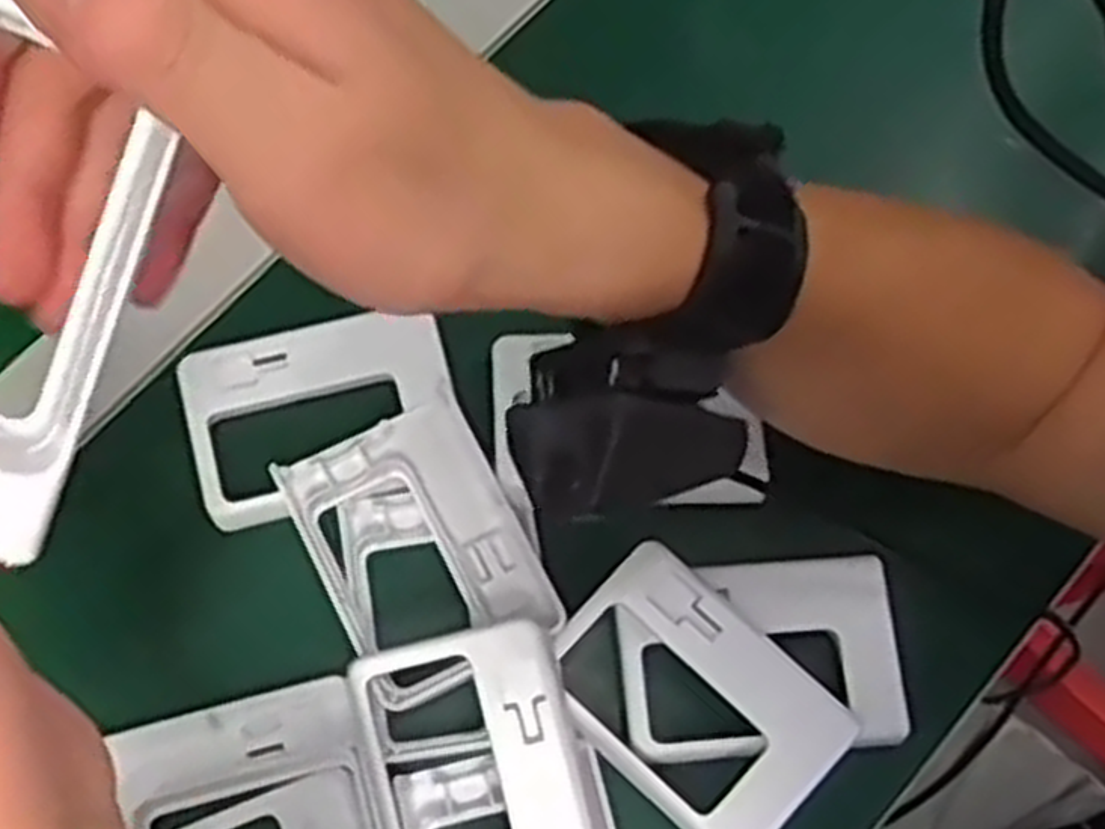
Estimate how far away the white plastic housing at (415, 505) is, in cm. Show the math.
Opposite edges: (438, 397), (547, 631)
Real size ≈ 8.7 cm
Apparent size = √((547 - 438)² + (631 - 397)²) = 258 px
Focal length ≈ 1200 px
Depth = focal length × real size / apparent size = 1200 × 8.7 / 258 = 40.5 cm
